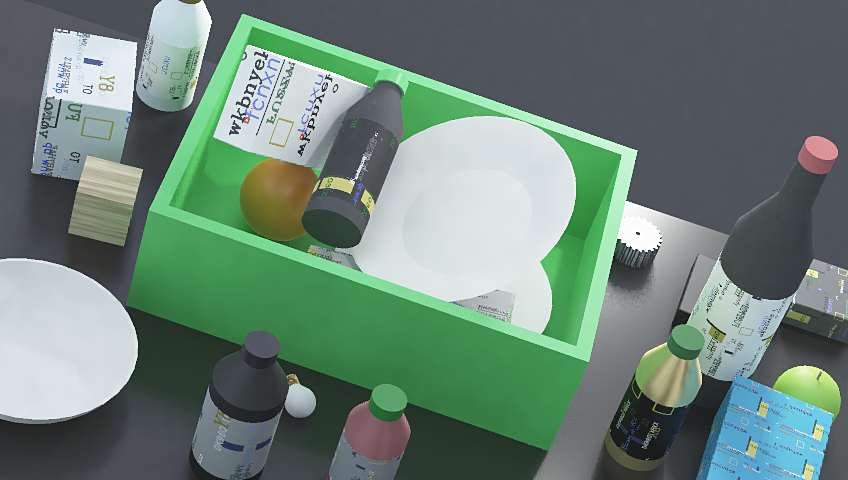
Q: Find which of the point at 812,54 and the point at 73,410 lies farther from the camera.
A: The point at 812,54.
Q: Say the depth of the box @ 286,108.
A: ~2.00 metres.
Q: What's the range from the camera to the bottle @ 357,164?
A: ~2.03 metres.
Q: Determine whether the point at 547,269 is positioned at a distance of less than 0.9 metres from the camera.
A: No.
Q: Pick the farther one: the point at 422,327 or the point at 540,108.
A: The point at 540,108.
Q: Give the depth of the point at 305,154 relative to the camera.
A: ~2.06 metres.
